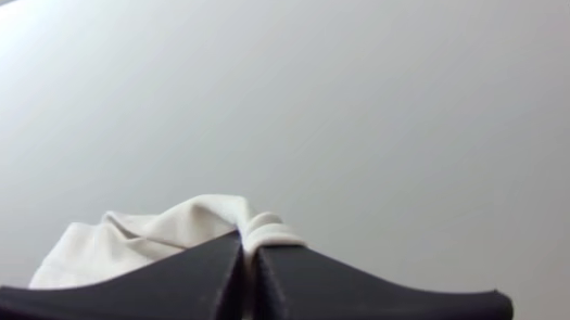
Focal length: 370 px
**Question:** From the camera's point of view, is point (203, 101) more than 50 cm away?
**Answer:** Yep

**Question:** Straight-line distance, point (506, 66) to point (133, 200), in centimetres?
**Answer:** roughly 71.8 cm

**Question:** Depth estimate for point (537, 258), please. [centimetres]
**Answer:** About 54.9 cm.

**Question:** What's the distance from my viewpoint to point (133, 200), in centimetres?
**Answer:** Point (133, 200) sits about 60.2 cm away.

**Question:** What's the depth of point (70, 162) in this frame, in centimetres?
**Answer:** Roughly 61.9 cm.

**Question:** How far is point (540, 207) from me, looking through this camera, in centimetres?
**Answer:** Estimated at 55.9 cm.

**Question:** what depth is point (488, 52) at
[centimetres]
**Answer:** About 59.9 cm.

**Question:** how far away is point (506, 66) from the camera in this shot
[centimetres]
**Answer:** Maybe 59.4 cm.

